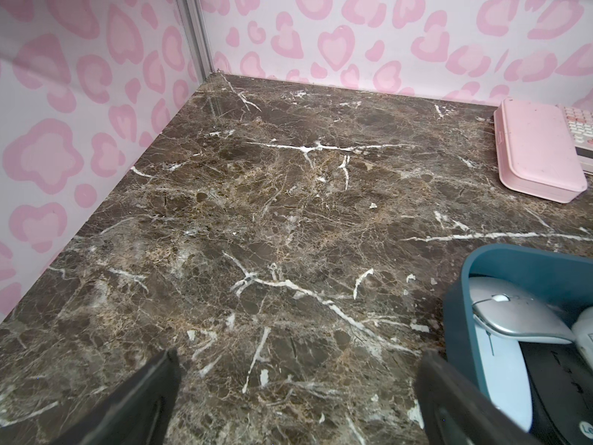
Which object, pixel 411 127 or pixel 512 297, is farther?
pixel 411 127

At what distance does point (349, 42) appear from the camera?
1.548ft

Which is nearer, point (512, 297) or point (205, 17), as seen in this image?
point (512, 297)

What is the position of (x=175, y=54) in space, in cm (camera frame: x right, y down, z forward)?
(-23.7, -30.8, 48.6)

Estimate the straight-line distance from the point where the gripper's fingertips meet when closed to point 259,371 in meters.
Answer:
0.159

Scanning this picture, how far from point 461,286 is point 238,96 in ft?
1.569

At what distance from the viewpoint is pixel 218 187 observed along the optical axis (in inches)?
14.14

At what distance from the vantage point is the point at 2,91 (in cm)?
26.5

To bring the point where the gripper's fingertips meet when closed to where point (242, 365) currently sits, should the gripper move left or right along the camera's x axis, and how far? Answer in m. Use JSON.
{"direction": "left", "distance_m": 0.050}

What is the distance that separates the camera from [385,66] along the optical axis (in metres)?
0.489

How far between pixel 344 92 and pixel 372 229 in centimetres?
32.0

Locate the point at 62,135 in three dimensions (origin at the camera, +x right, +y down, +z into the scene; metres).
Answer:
(-0.310, -0.109, 0.328)

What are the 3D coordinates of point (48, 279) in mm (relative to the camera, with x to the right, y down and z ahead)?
(-281, 60, 280)

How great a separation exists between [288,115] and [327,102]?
85mm

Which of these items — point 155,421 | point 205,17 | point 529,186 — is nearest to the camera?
point 155,421

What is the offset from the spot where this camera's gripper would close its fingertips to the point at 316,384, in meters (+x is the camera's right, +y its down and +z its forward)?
(0.018, 0.086, 0.129)

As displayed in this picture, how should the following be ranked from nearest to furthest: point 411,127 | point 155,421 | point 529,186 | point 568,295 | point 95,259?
point 155,421, point 568,295, point 95,259, point 529,186, point 411,127

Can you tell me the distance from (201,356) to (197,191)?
205 millimetres

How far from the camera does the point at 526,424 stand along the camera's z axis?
18.7cm

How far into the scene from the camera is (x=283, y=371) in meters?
0.230

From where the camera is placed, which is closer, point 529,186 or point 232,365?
point 232,365

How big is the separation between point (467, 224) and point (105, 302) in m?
0.435

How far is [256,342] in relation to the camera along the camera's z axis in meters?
0.243

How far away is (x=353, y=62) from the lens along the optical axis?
0.495 metres

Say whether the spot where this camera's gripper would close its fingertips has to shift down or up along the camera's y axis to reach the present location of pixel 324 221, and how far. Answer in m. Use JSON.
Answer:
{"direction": "up", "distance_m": 0.051}

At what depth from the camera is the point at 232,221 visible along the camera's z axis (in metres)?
0.324

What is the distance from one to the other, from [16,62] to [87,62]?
0.083 meters
